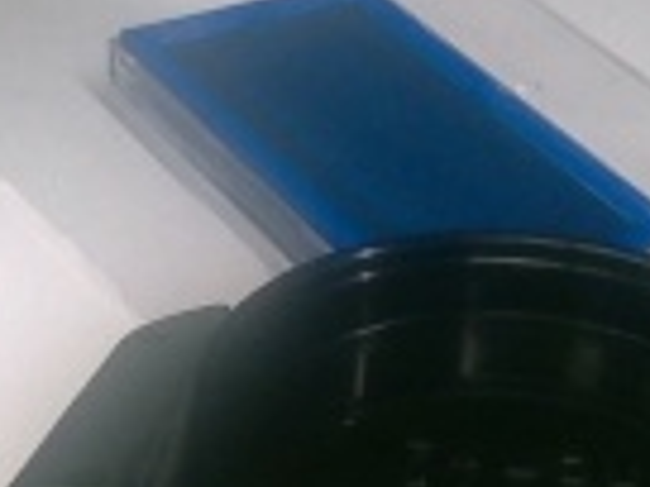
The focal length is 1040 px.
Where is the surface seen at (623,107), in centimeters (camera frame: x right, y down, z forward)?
(8.3, -3.7, 28.6)

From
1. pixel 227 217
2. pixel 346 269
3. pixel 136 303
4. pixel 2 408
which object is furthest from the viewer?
pixel 227 217

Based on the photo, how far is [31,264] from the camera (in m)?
0.242

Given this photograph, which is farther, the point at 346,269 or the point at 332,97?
the point at 332,97

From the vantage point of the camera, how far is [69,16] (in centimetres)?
32.0

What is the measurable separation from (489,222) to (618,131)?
60mm

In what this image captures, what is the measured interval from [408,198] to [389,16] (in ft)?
0.273

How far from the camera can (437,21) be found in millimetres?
323

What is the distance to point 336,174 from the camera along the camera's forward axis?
26.0cm

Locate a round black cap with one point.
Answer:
[513, 479]

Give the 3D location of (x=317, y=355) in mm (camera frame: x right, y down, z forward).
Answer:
(-1, 12, 110)

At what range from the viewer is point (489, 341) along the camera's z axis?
11.7cm

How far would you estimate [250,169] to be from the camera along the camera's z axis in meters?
0.258

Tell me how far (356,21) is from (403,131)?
53 millimetres

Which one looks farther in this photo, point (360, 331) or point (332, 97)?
point (332, 97)

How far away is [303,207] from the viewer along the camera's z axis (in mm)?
248

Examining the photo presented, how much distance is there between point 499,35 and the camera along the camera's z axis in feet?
1.021
